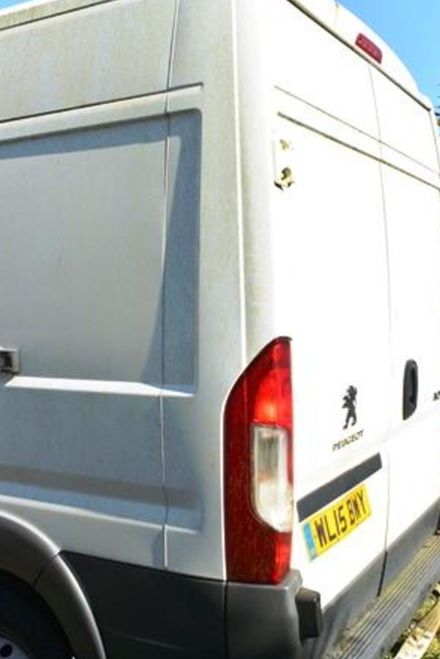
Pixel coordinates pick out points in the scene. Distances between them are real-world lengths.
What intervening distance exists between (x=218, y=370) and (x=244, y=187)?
1.57 ft

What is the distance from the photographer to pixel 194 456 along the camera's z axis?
2.17 meters

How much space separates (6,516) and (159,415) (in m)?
0.67

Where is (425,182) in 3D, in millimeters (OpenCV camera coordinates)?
(879, -627, 3575)

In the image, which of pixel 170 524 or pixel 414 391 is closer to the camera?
pixel 170 524

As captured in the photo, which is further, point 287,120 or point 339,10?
point 339,10

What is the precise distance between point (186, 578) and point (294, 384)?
61 centimetres

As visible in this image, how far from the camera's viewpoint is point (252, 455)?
214 centimetres

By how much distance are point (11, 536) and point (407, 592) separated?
1.57 m

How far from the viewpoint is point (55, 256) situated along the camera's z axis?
243cm

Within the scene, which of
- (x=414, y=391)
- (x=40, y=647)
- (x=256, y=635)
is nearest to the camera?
(x=256, y=635)

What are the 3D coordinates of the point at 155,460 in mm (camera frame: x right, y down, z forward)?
(-178, 362, 2235)

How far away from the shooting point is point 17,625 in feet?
8.34

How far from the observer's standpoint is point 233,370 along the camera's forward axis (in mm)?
2129

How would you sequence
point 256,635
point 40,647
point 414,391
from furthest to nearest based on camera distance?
point 414,391 → point 40,647 → point 256,635

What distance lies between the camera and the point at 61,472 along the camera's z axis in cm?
241

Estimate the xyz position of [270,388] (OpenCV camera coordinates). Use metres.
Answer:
(0.13, 0.16, 2.15)

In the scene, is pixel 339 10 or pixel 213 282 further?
pixel 339 10

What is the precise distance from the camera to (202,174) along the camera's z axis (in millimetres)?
2181

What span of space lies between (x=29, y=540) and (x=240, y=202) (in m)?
1.19

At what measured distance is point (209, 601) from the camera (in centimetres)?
216

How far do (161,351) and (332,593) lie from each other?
0.96 meters

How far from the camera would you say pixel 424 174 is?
3.56 m
